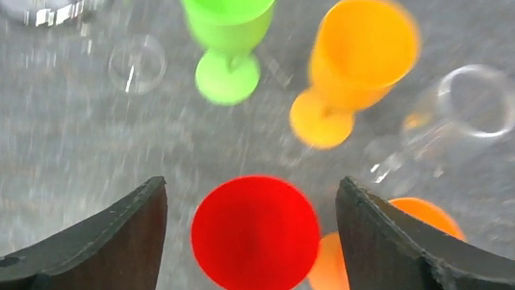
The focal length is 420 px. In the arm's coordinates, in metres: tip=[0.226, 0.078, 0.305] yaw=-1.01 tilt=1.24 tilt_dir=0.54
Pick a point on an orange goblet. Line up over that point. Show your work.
Orange goblet: at (367, 41)
Going straight down, the gripper lands at: (233, 254)
Gap right in the picture ≈ 0.113 m
Gap up in the picture ≈ 0.175 m
Picture right, in the arm's axes = (cos(yaw), sin(yaw)) = (cos(-1.01), sin(-1.01)) = (0.532, -0.847)
Picture up, in the arm's axes = (-sin(yaw), cos(yaw)) = (0.847, 0.532)
Move = gap right · picture right + gap up · picture up = 0.113 · (0.532, -0.847) + 0.175 · (0.847, 0.532) = (0.208, -0.003) m
Target = tip + move = (0.226, 0.078) + (0.208, -0.003) = (0.434, 0.075) m
Length of the move = √(0.208² + (-0.003)²) = 0.208 m
Lined up before moving (within 0.02 m)? 0.208 ≥ 0.02, so no
